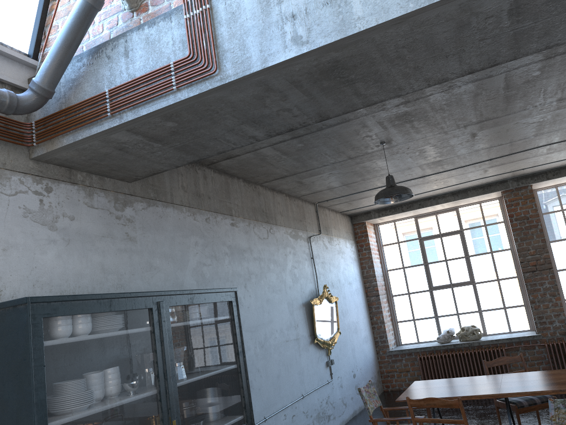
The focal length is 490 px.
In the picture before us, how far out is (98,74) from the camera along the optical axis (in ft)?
11.7

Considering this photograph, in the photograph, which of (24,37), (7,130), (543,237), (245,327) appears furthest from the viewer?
(543,237)

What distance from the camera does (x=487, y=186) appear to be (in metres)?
10.1

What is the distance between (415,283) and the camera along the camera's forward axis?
1131 cm

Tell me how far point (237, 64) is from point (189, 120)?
0.68m

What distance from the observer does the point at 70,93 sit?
3.67 metres

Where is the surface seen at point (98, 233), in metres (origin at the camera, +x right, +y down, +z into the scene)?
(-1.60, 0.18, 4.26)

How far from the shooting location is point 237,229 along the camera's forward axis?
21.1 feet

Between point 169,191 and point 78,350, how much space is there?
8.02ft

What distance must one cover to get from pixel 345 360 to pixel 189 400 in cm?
544

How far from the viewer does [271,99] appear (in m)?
3.40

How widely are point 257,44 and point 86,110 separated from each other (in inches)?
55.6

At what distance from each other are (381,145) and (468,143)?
1440 millimetres

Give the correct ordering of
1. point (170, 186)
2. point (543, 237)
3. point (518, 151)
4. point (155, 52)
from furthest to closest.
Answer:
point (543, 237) > point (518, 151) > point (170, 186) > point (155, 52)

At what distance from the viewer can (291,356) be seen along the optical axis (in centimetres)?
704

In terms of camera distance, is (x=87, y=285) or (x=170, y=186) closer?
(x=87, y=285)

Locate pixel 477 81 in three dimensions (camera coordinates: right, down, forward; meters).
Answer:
(1.92, -1.29, 4.83)

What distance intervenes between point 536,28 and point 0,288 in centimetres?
386

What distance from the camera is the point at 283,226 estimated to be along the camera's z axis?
25.6 feet

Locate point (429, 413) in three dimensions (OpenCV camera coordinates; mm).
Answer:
(1718, 2352, 5737)

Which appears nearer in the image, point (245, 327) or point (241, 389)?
point (241, 389)

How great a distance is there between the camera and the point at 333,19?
279 cm

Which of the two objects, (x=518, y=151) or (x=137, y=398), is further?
(x=518, y=151)
